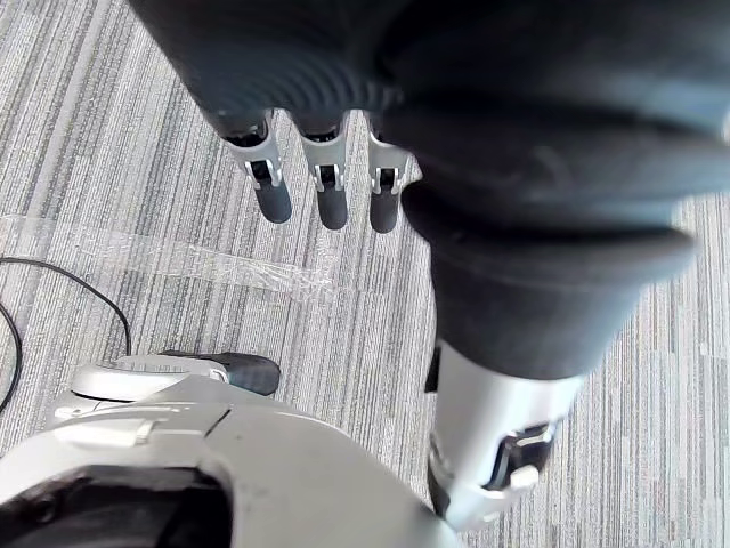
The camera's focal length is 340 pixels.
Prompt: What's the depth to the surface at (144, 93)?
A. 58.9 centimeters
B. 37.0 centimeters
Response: A

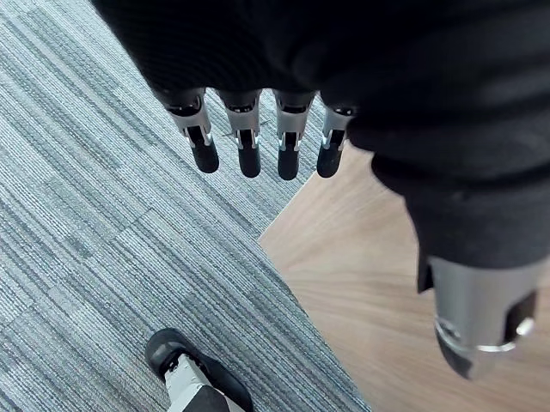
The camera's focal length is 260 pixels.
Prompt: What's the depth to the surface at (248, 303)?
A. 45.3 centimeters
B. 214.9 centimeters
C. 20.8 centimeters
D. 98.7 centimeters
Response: A

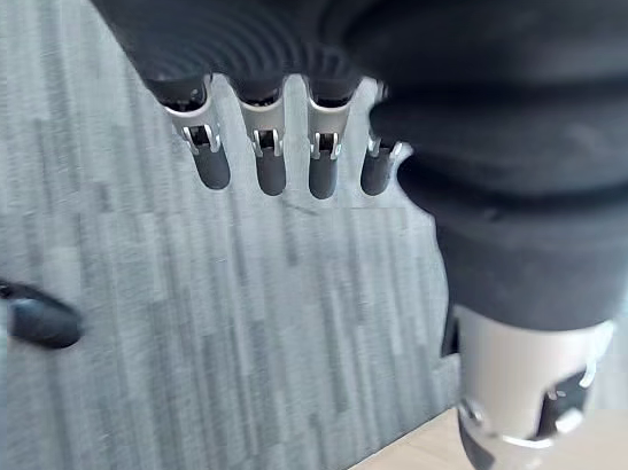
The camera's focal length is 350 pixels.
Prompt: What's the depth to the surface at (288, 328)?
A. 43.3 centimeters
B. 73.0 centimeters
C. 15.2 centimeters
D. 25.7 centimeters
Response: B

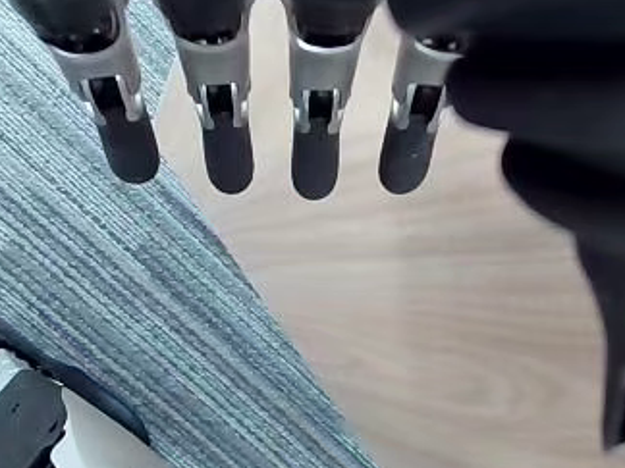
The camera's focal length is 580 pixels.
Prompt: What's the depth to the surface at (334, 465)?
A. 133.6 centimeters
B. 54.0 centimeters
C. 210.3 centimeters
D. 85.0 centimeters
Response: B

